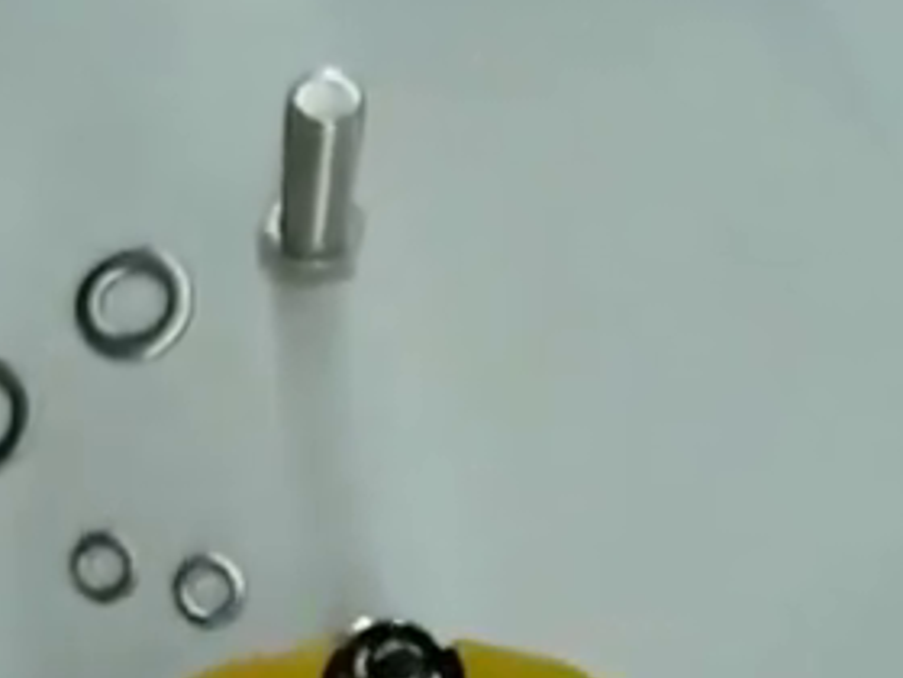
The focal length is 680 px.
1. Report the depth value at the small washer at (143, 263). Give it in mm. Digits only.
203
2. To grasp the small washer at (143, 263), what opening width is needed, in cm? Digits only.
3.7
